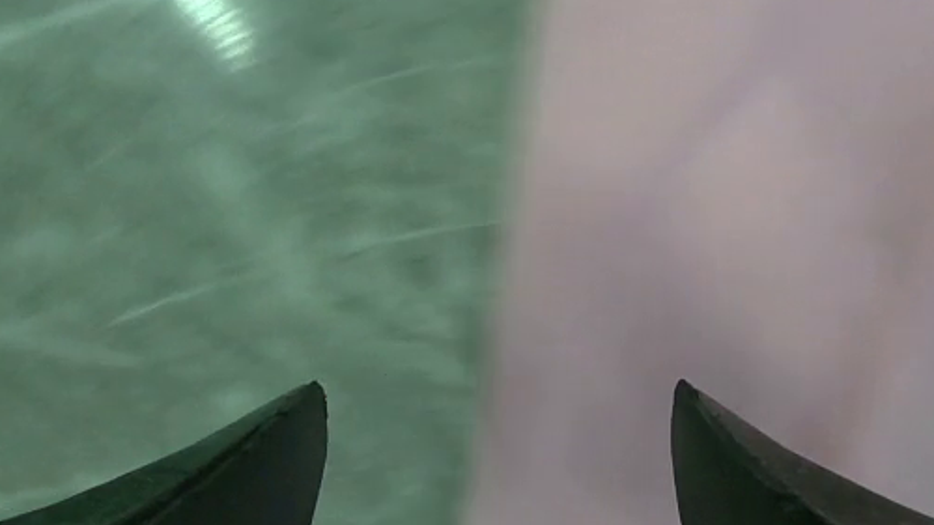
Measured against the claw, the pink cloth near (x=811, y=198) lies right.
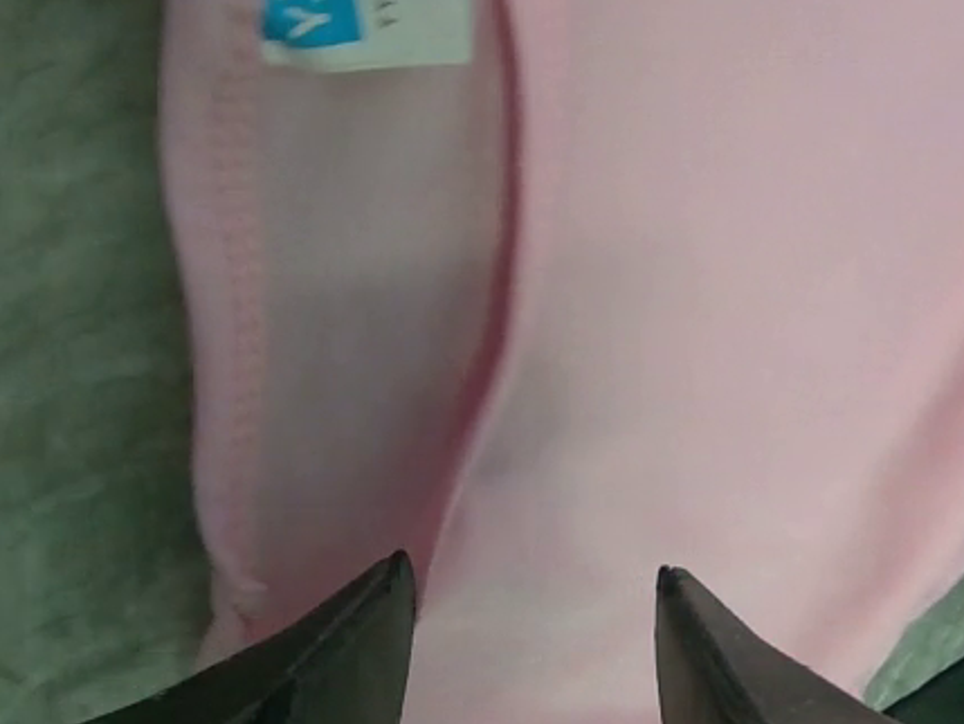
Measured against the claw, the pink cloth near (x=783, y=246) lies right.
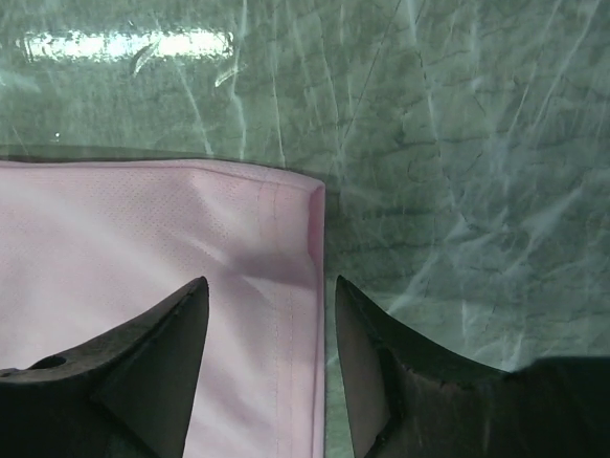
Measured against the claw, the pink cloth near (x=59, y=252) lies left.
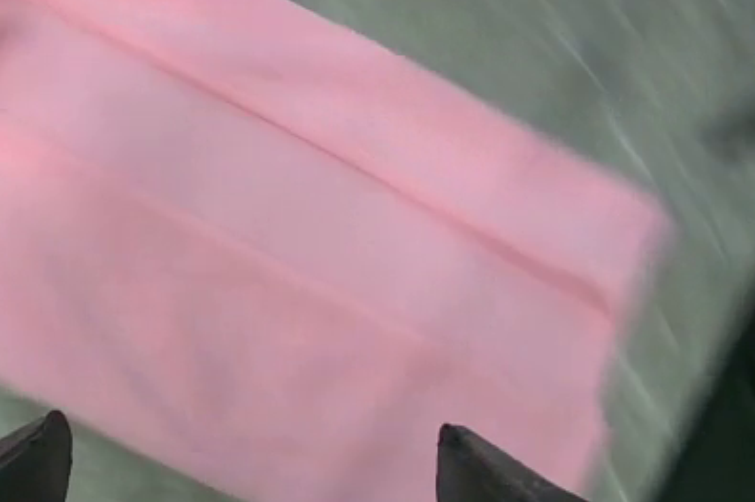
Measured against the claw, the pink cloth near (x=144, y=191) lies left.
